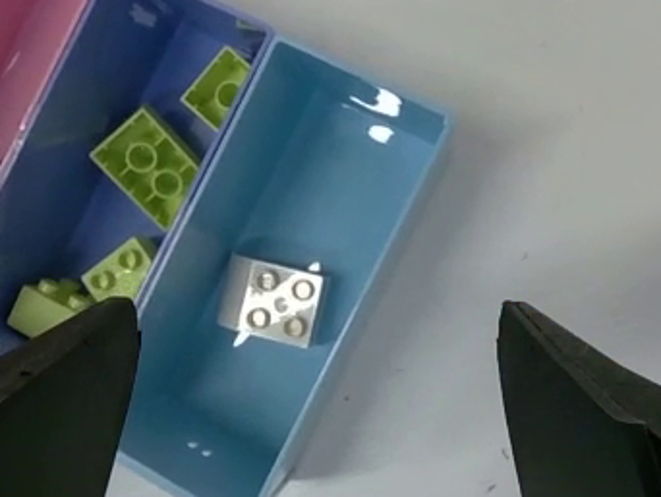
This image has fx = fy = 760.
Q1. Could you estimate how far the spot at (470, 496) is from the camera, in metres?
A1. 0.329 metres.

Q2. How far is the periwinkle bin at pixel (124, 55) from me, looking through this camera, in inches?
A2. 12.8 inches.

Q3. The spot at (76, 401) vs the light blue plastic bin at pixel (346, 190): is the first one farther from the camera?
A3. No.

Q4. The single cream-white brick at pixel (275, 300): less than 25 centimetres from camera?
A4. No.

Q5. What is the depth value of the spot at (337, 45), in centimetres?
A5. 34.9 centimetres.

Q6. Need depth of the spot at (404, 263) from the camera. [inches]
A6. 13.3 inches.

